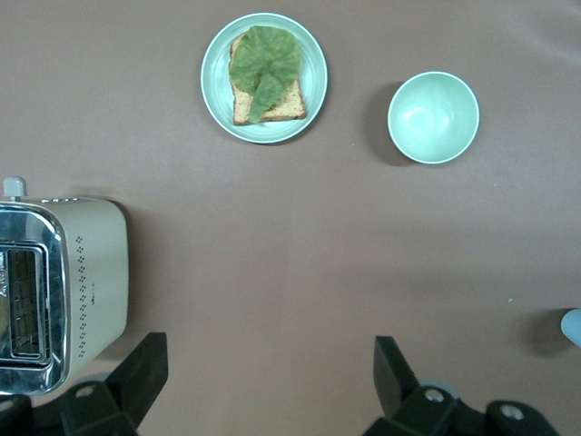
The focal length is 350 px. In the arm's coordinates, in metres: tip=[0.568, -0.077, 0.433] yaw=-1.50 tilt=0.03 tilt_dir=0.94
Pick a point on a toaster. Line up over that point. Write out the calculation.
Toaster: pixel (54, 290)
Going straight down, the gripper lands at: (293, 241)
Gap right in the picture ≈ -0.294 m
Gap up in the picture ≈ -0.036 m
Picture right, in the arm's axes = (cos(yaw), sin(yaw)) = (cos(-1.50), sin(-1.50)) = (0.071, -0.997)
Picture up, in the arm's axes = (-sin(yaw), cos(yaw)) = (0.997, 0.071)
Move = gap right × picture right + gap up × picture up = -0.294 × (0.071, -0.997) + (-0.036) × (0.997, 0.071) = (-0.057, 0.291) m
Goal = tip + move = (0.568, -0.077) + (-0.057, 0.291) = (0.511, 0.214) m
Length of the move = √((-0.057)² + 0.291²) = 0.297 m
Lined up before moving (within 0.02 m)? 0.297 ≥ 0.02, so no
